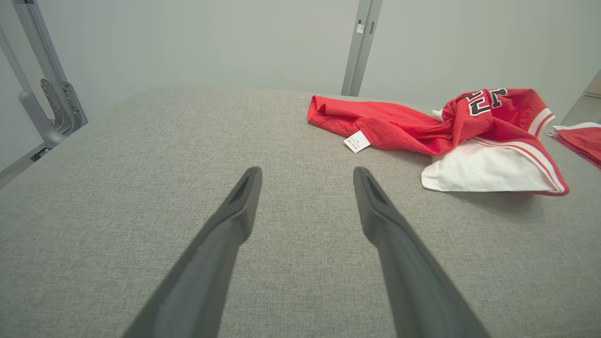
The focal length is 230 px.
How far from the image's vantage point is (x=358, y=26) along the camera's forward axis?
28.48 inches

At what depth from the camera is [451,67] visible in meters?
0.82

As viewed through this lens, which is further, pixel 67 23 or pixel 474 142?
pixel 67 23

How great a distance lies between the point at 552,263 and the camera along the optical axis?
0.729 feet

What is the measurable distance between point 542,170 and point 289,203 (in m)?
0.27

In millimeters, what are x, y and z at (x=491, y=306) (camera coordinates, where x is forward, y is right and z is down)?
(192, 168, 128)

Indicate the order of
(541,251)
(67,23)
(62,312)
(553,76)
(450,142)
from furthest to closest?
(553,76) → (67,23) → (450,142) → (541,251) → (62,312)

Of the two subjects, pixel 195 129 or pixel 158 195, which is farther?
pixel 195 129

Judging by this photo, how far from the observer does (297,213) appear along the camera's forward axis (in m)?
0.23

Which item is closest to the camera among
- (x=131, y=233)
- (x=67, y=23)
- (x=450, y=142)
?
(x=131, y=233)

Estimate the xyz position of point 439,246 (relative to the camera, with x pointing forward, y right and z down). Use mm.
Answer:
(223, 138, 84)

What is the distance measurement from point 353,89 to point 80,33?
0.93 metres

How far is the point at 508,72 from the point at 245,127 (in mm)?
1044

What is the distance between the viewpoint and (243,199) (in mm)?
86

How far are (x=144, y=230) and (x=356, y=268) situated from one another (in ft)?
0.63

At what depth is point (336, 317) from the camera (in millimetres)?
177

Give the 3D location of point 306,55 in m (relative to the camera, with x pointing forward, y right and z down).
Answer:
(0.766, 0.021, -0.360)

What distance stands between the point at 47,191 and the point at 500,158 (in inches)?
19.55

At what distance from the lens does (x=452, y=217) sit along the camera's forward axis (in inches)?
9.75

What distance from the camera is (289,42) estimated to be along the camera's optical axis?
740 mm

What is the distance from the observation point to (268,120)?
0.37 metres

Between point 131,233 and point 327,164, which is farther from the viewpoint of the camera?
point 327,164

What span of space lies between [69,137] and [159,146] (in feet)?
0.49
